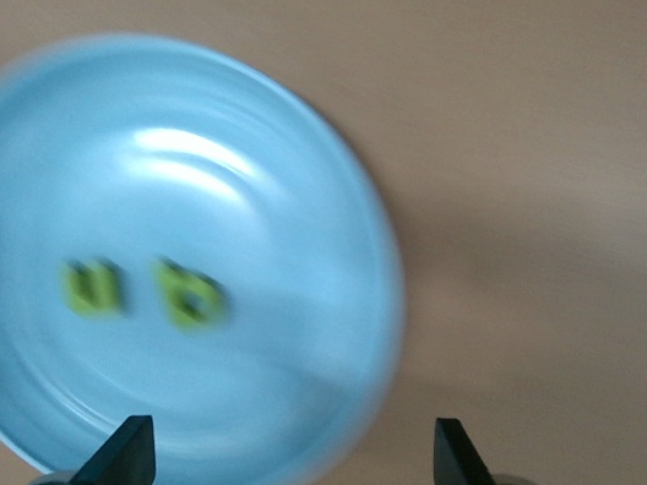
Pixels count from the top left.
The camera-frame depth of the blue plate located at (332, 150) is 17.7 cm.
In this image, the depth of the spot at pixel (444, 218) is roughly 20.2 cm.
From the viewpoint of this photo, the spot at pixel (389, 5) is 19.2 cm away.
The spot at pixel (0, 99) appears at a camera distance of 18.8 cm.
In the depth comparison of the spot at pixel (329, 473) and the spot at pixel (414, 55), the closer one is the spot at pixel (414, 55).
